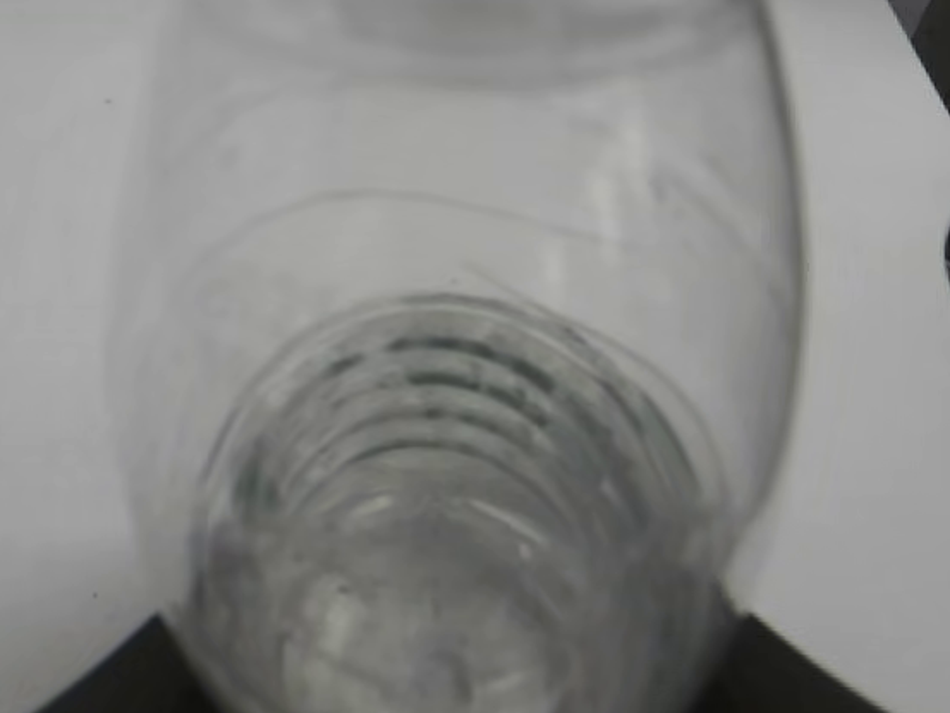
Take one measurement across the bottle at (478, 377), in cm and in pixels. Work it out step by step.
Actual size ≈ 15.8 cm
Edges: (110, 377), (791, 377)
Size in the image = 791 - 110 = 681 px
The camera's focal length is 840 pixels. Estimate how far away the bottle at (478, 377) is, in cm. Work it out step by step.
Distance = focal length * actual size / size in the image = 840 * 15.8 / 681 = 19.5 cm
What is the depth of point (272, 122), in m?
0.268
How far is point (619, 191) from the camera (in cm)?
24.8
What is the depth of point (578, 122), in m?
0.272
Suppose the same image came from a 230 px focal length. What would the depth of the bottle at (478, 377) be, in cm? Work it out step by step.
Distance = focal length * actual size / size in the image = 230 * 15.8 / 681 = 5.3 cm
